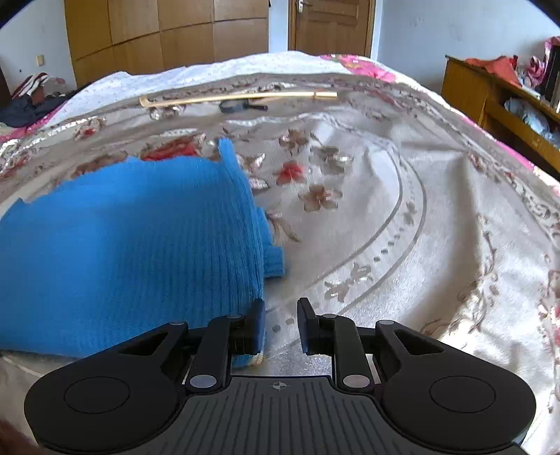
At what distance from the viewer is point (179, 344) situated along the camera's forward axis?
0.247 feet

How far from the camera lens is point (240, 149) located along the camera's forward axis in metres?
0.312

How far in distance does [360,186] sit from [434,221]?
85 millimetres

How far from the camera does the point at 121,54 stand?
138.4 centimetres

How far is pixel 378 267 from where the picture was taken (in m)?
0.192

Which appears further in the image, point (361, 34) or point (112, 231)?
point (361, 34)

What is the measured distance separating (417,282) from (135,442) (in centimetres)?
19.8

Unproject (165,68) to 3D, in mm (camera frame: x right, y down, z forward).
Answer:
(-918, -1383, 1593)

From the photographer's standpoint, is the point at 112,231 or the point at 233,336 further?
the point at 112,231

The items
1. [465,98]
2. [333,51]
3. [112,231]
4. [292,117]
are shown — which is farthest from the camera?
[333,51]

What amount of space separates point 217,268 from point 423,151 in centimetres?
32.6

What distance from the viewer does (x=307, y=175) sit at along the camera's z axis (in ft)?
0.881

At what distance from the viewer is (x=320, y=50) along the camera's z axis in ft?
7.055

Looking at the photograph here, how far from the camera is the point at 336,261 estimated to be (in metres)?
0.199

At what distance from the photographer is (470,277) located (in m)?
0.165

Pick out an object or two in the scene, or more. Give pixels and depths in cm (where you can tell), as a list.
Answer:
- bed (402, 217): 22.6 cm
- wooden cabinet (490, 94)

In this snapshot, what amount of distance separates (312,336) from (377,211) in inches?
6.85

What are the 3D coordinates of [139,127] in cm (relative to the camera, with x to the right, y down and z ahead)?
(-28.3, -22.9, 43.2)
